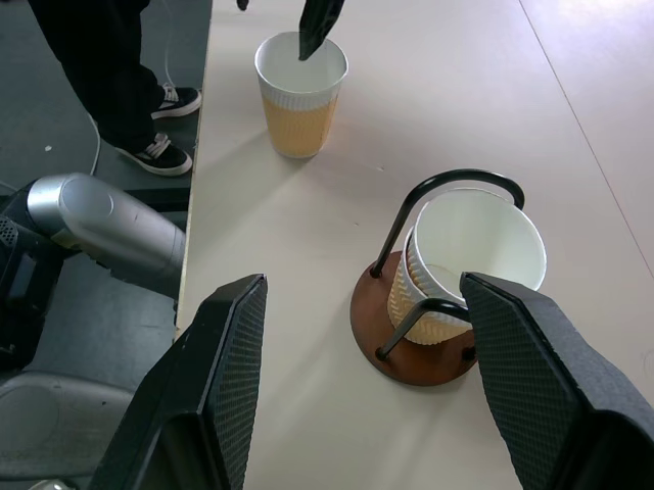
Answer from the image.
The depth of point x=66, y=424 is 390 millimetres.
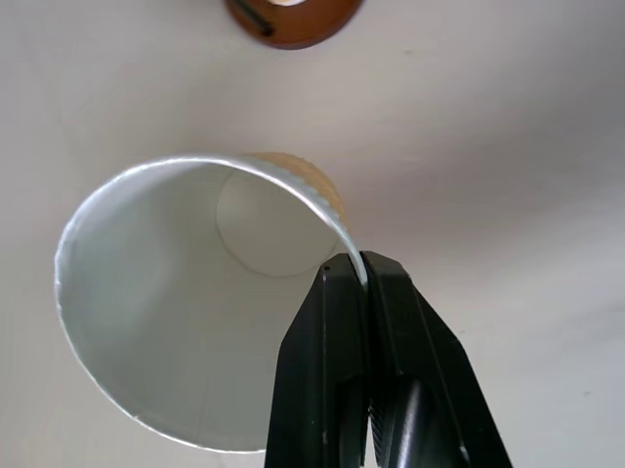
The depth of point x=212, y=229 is 170 millimetres.
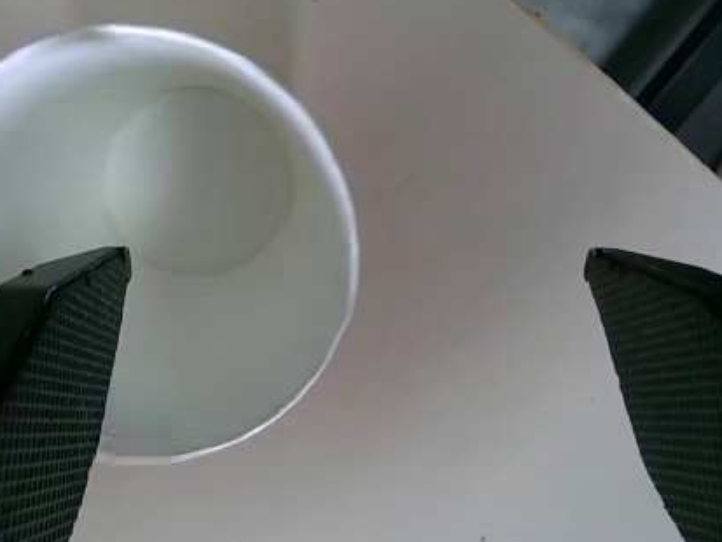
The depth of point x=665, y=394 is 90 millimetres.
